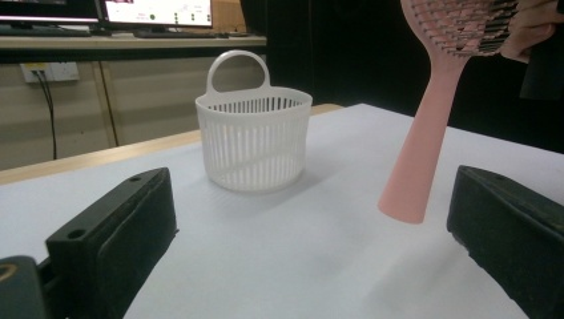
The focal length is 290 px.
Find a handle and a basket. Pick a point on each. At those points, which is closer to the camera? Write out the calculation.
Handle: at (422, 145), depth ≈ 18.0 cm
Basket: at (253, 136), depth ≈ 28.6 cm
Comparison: 18.0 < 28.6
Closer: handle
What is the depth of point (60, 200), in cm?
29.0
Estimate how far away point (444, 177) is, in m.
0.380
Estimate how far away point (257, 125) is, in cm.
28.1
